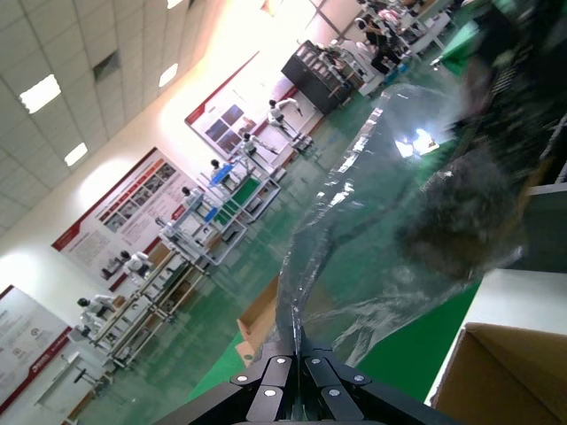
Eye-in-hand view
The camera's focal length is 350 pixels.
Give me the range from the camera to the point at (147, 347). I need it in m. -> The depth is 6.186 metres.
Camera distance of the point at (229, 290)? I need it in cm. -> Around 506.6 centimetres.
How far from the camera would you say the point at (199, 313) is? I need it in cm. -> Close to 533.6 centimetres.
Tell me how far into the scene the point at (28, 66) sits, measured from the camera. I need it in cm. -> I'd say 388.6 centimetres.
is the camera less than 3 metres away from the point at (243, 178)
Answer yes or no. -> No.
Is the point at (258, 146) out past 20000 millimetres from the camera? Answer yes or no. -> No.
